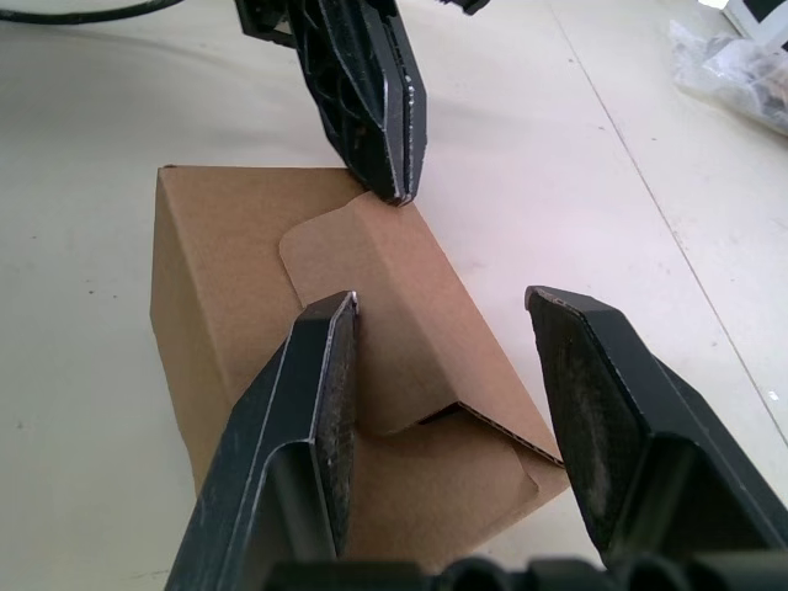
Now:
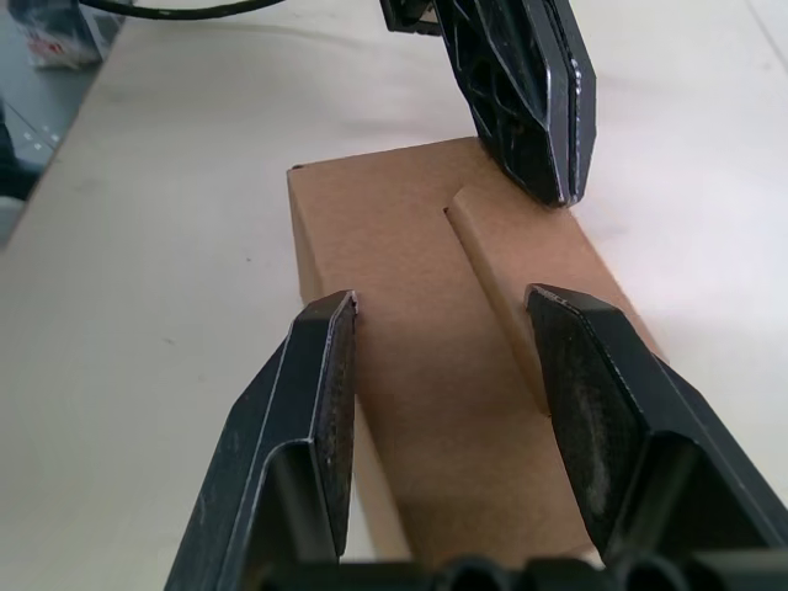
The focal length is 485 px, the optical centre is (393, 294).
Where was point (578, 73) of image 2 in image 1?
[411, 87]
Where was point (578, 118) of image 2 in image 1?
[411, 126]
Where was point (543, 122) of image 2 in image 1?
[381, 124]
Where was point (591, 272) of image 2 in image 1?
[423, 263]
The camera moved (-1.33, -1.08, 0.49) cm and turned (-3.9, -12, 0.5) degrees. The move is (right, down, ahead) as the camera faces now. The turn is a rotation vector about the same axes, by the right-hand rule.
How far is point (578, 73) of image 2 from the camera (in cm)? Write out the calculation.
Match in image 1: (411, 87)
Lens distortion: small
Corrected for the turn = (411, 87) rotated by (3.9, 12, -0.5) degrees = (515, 39)
Disparity in x = 515 - 578 = -63 px
Pixels from centre = 515 - 393 = 122 px
Depth = (focal length * move right - pixels from centre * move ahead) / disparity = (485 * (-1.33) - 122 * 0.49) / (-63) = (-645.05 - 59.78) / (-63) = -704.83 / (-63) = 11.2 cm
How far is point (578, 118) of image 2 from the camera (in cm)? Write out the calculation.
Match in image 1: (411, 126)
Lens distortion: small
Corrected for the turn = (411, 126) rotated by (3.9, 12, -0.5) degrees = (515, 82)
Disparity in x = 515 - 578 = -63 px
Pixels from centre = 515 - 393 = 122 px
Depth = (focal length * move right - pixels from centre * move ahead) / disparity = (485 * (-1.33) - 122 * 0.49) / (-63) = (-645.05 - 59.78) / (-63) = -704.83 / (-63) = 11.2 cm
